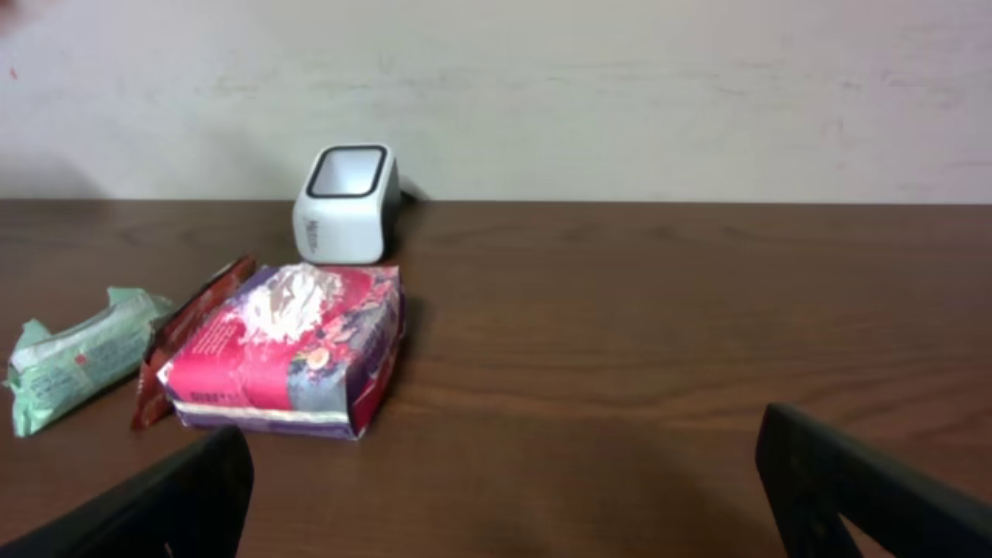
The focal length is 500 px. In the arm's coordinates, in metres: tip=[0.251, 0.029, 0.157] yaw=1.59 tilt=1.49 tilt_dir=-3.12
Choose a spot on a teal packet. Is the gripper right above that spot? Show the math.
Teal packet: pixel (70, 363)
Going straight down, the gripper lands: below the image
Error right in the image ~ -0.287 m
Error up in the image ~ 0.194 m
Image right, in the arm's axes = (cos(yaw), sin(yaw)) = (cos(1.59), sin(1.59)) = (-0.019, 1.000)
Image up, in the arm's axes = (-sin(yaw), cos(yaw)) = (-1.000, -0.019)
Move = error right * image right + error up * image up = -0.287 * (-0.019, 1.000) + 0.194 * (-1.000, -0.019) = (-0.189, -0.291) m
Goal = tip + move = (0.251, 0.029) + (-0.189, -0.291) = (0.062, -0.262) m
Distance to move = sqrt((-0.189)**2 + (-0.291)**2) = 0.347 m
Lined up (within 0.02 m)? 0.347 >= 0.02, so no
